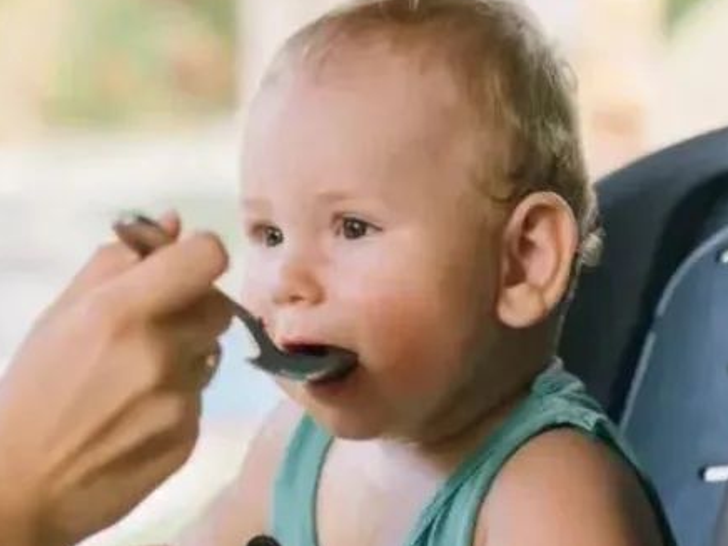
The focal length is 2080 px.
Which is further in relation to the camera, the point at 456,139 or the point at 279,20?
the point at 279,20

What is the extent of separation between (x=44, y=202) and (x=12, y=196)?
0.19 feet

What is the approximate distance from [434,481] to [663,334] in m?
0.22

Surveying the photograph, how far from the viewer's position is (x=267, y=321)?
978 millimetres

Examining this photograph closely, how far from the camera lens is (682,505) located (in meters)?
1.14

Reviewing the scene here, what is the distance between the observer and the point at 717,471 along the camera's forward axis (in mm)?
1129

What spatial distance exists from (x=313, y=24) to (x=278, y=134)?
0.21 ft

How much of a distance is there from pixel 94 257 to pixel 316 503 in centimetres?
31

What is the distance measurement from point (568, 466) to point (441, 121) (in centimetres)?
17

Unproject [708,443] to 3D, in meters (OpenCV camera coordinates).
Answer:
(0.19, 0.09, 1.13)

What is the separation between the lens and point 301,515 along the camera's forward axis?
1.07 meters

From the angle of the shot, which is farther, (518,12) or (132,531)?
(132,531)

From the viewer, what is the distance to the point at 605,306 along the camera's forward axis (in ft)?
3.90

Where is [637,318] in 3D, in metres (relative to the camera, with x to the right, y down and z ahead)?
(0.15, 0.03, 1.18)

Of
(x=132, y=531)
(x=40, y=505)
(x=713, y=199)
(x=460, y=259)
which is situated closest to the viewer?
(x=40, y=505)

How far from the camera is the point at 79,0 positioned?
136 inches

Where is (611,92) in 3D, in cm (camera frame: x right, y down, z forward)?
(39, -29, 337)

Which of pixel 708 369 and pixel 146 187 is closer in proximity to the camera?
pixel 708 369

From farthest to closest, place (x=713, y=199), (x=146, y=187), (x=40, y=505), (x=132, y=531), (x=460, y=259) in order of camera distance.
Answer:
1. (x=146, y=187)
2. (x=132, y=531)
3. (x=713, y=199)
4. (x=460, y=259)
5. (x=40, y=505)

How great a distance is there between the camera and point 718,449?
1.13 metres

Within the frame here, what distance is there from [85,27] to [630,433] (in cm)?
245

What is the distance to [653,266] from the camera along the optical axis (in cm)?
117

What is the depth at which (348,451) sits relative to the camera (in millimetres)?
1069
